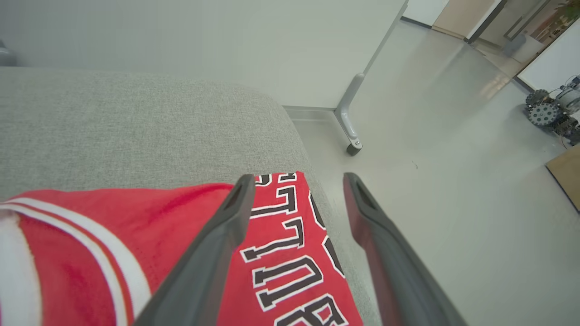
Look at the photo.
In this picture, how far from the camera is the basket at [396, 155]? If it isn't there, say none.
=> none
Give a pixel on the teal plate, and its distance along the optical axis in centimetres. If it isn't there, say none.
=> none
